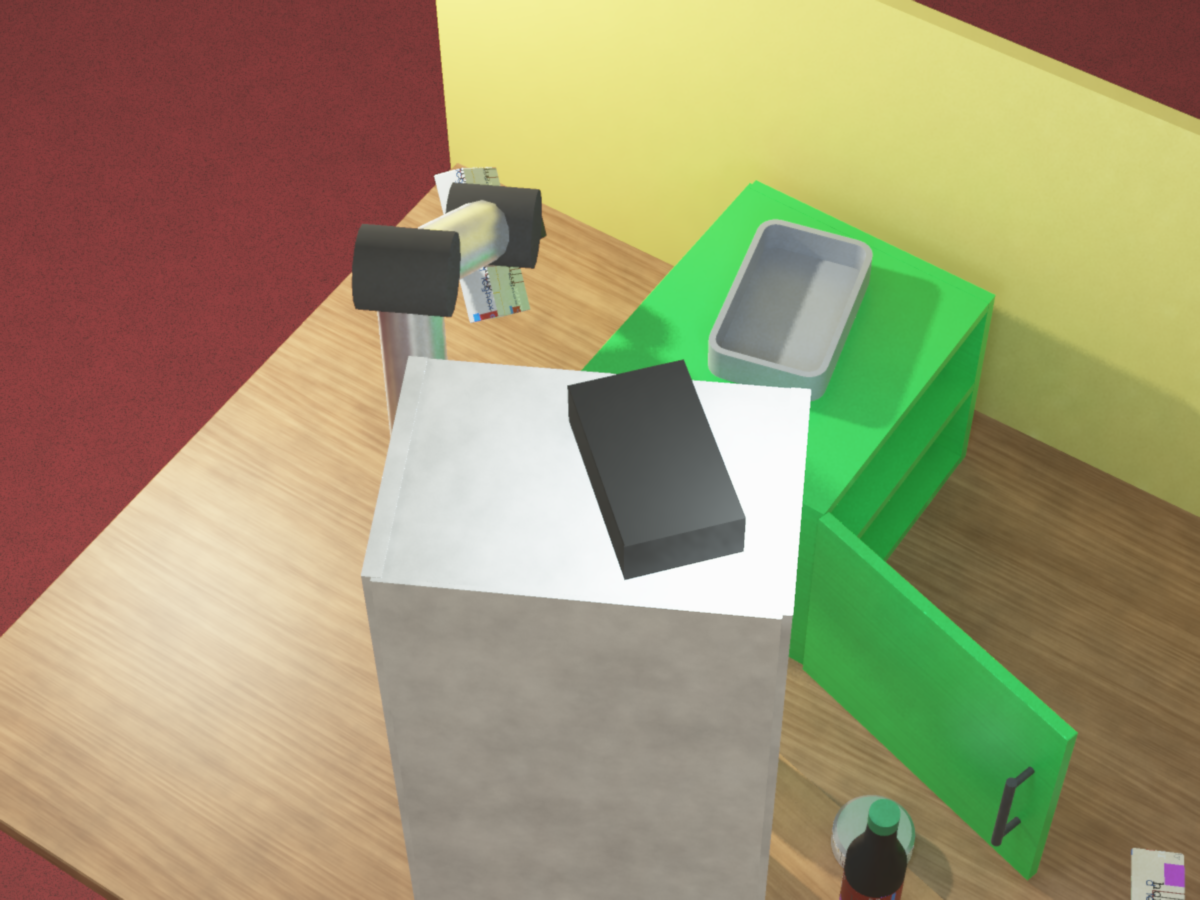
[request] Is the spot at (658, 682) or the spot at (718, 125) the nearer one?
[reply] spot at (658, 682)
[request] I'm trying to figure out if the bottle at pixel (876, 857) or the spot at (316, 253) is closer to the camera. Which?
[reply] bottle at pixel (876, 857)
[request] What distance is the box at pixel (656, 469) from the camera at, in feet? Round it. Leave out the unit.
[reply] 6
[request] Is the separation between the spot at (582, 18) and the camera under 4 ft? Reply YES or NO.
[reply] NO
